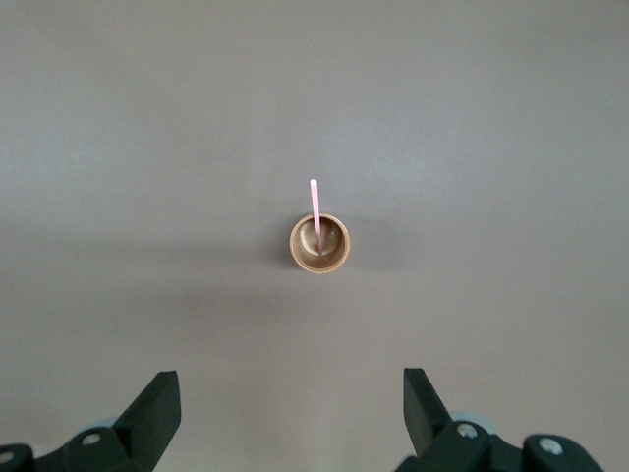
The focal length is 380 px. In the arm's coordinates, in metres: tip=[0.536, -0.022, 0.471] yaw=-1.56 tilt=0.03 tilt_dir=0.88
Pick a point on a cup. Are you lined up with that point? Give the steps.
Cup: pixel (328, 261)
Going straight down, the gripper lands at: (314, 249)
Offset right in the picture ≈ 0.021 m
Offset up in the picture ≈ -0.011 m
Picture right, in the arm's axes = (cos(yaw), sin(yaw)) = (cos(-1.56), sin(-1.56)) = (0.011, -1.000)
Picture up, in the arm's axes = (-sin(yaw), cos(yaw)) = (1.000, 0.011)
Move = offset right · picture right + offset up · picture up = 0.021 · (0.011, -1.000) + (-0.011) · (1.000, 0.011) = (-0.011, -0.021) m
Goal = tip + move = (0.536, -0.022) + (-0.011, -0.021) = (0.525, -0.043) m
Length of the move = √((-0.011)² + (-0.021)²) = 0.024 m
Lined up (within 0.02 m)? 0.024 ≥ 0.02, so no
